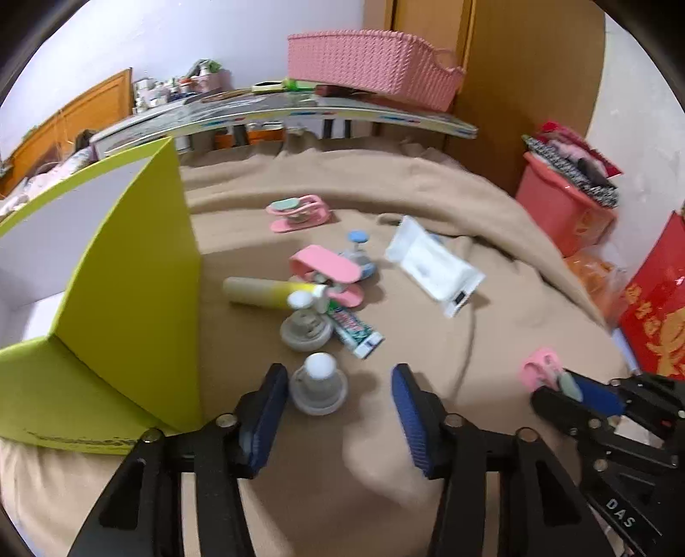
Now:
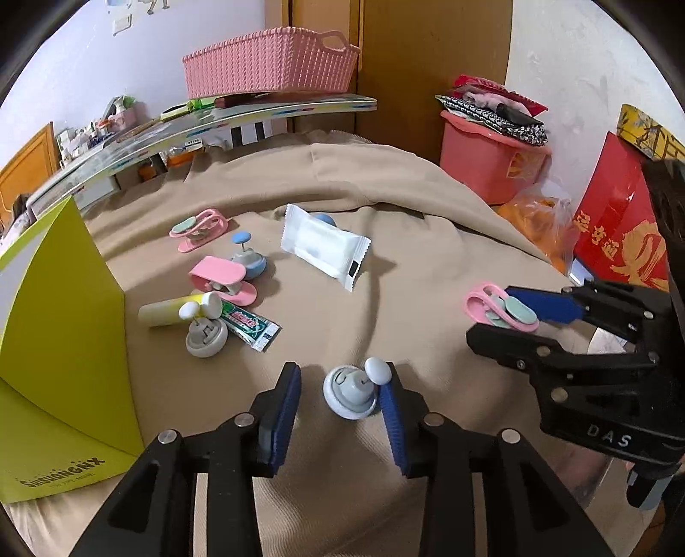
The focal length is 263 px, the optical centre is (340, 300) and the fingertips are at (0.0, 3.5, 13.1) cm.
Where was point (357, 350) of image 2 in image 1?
[457, 380]
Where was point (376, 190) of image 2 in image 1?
[479, 223]
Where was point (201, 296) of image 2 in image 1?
[312, 287]
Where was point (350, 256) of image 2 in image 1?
[461, 285]
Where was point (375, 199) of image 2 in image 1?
[477, 231]
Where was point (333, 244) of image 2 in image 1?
[446, 269]
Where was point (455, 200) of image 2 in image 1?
[542, 250]
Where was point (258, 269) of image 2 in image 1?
[366, 273]
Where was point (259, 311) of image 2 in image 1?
[362, 316]
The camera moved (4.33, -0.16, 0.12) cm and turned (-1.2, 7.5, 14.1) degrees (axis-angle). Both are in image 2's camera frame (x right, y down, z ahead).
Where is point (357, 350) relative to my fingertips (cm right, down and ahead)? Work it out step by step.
Match in image 1: (457, 380)
Lens distortion: too large to triangulate
Depth ≈ 13.5 cm
Right of the camera = (x - centre x) × depth / focal length = (357 - 340) × 13.5 / 263 = 0.9 cm
Down from the camera = (y - centre y) × depth / focal length = (350 - 300) × 13.5 / 263 = 2.6 cm
Offset = (right, down, depth) - fingertips = (0.9, 2.6, 13.5) - (0.0, 3.5, 13.1) = (0.9, -0.9, 0.4) cm
Between the fingers? maybe
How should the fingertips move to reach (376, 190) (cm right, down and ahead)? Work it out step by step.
Match in image 1: (479, 223)
Lens distortion: too large to triangulate
Depth ≈ 21.1 cm
Right of the camera ≈ 3.1 cm
Down from the camera ≈ -9.5 cm
Offset = (right, down, depth) - fingertips = (3.1, -9.5, 21.1) - (0.0, 3.5, 13.1) = (3.1, -13.0, 8.0) cm
Between the fingers? no
